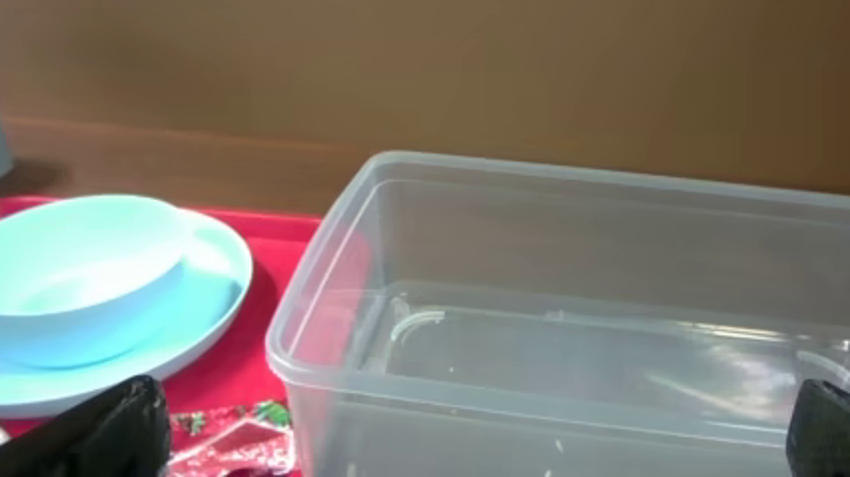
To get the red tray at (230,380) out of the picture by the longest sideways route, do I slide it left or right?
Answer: right
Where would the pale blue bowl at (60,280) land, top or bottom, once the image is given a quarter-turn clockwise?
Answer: top
